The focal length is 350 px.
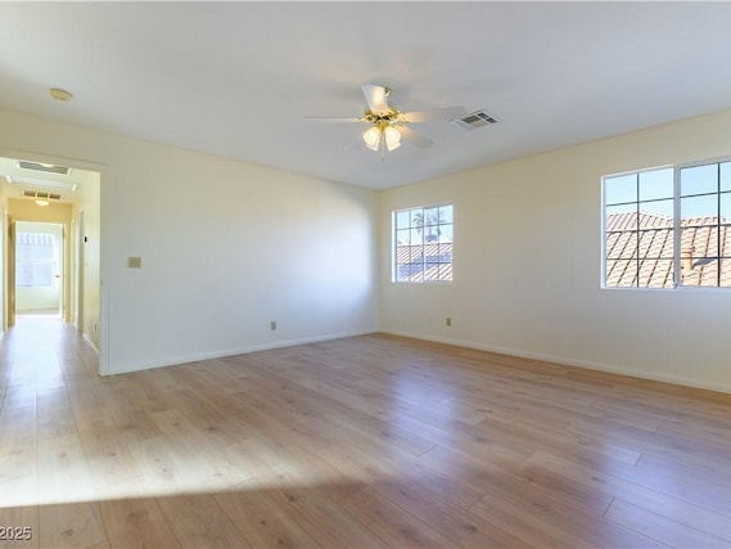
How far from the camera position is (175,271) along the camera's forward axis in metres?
4.18

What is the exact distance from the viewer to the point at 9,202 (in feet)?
24.2

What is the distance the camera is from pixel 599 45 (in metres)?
2.21

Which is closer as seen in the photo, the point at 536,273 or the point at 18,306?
the point at 536,273

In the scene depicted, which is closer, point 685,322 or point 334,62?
point 334,62

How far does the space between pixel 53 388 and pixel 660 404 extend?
5418 millimetres

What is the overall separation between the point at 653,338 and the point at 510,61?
3.11 metres

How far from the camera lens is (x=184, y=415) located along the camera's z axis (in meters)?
2.69

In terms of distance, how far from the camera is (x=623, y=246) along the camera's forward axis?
3813 millimetres

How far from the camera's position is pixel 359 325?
6.17 m

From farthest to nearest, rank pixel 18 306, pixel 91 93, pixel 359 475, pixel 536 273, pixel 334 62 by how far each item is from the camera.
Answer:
pixel 18 306, pixel 536 273, pixel 91 93, pixel 334 62, pixel 359 475

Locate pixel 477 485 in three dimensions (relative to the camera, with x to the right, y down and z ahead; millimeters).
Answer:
(583, 1098, 1801)

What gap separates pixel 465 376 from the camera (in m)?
3.67

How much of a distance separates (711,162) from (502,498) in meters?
3.75

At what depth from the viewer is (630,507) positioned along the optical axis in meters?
1.63

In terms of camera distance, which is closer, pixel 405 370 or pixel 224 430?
pixel 224 430

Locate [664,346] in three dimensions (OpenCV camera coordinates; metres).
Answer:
(3.02, 0.73, 3.46)

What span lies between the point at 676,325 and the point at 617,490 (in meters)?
2.52

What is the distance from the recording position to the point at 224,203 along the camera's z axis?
4549 mm

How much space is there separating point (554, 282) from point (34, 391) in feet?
18.2

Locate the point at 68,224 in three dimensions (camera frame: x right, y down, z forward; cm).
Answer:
(-657, -111, 779)

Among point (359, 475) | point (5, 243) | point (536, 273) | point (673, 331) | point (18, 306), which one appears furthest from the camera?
point (18, 306)

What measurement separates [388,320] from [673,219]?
4162mm
